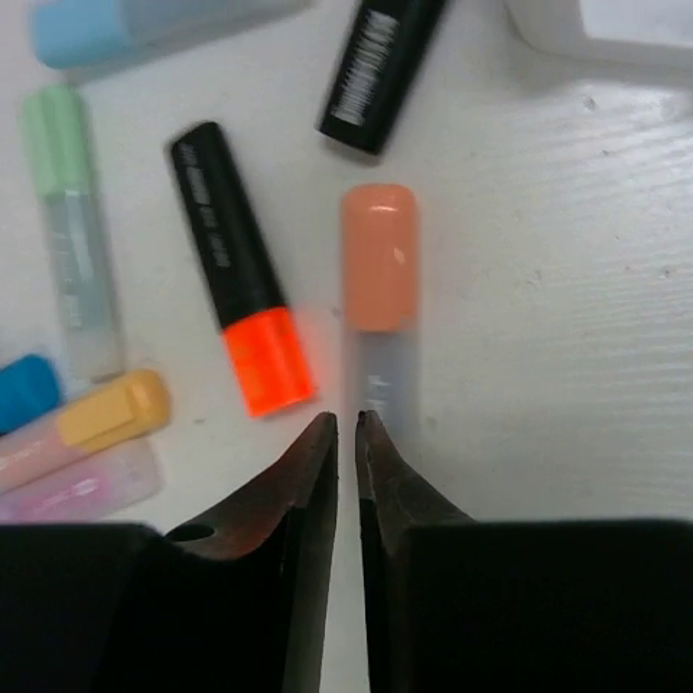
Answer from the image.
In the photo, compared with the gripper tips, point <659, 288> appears higher.
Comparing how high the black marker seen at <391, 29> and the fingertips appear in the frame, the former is higher.
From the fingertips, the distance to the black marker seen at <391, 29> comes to 4.6in.
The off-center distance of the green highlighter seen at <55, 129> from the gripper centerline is 4.5in to the left.
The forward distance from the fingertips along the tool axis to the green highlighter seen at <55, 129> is 4.9in.
